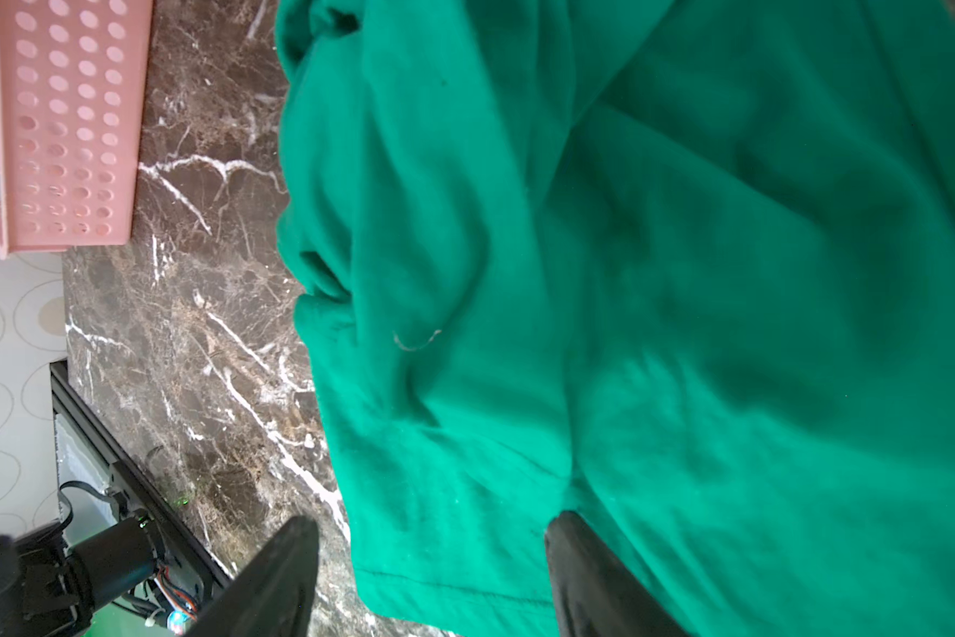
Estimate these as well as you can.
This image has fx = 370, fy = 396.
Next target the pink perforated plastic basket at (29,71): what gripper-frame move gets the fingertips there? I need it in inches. Left: 10.6 inches, up: 4.7 inches and forward: 8.7 inches
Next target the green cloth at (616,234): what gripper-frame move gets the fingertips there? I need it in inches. Right: 2.6 inches, up: 2.2 inches and forward: 2.7 inches
